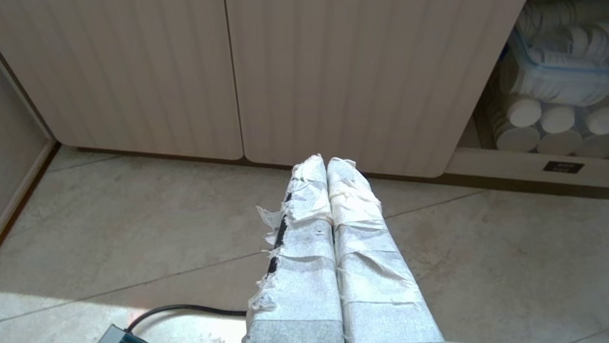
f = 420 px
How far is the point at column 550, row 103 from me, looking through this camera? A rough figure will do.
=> About 82 cm.
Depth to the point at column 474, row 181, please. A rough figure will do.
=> About 96 cm.
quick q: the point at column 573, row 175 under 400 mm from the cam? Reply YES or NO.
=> NO.
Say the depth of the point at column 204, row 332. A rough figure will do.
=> About 73 cm.
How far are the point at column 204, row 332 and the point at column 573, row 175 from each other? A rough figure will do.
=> About 81 cm.
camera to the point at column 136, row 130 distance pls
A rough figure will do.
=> About 88 cm.
